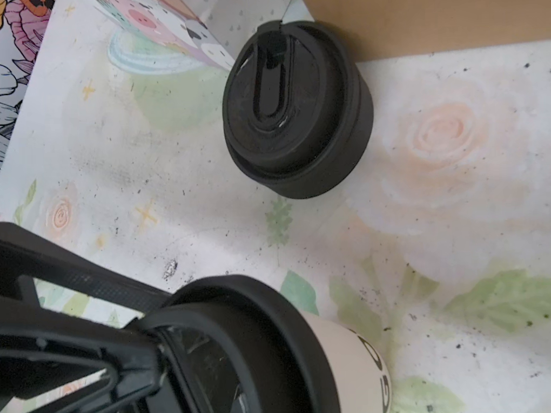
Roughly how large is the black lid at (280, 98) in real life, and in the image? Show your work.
Actual size: about 9.0 cm
Opposite edges: (231, 71), (366, 146)
Size in the image = sqrt((366 - 231)^2 + (146 - 71)^2) = 154 px
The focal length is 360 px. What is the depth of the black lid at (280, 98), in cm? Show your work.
Depth = focal length * actual size / size in the image = 360 * 9.0 / 154 = 21.0 cm
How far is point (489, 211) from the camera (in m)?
0.18
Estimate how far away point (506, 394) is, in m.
0.17
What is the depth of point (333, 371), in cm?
11.4
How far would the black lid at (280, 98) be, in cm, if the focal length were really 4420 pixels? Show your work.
Depth = focal length * actual size / size in the image = 4420 * 9.0 / 154 = 258.3 cm
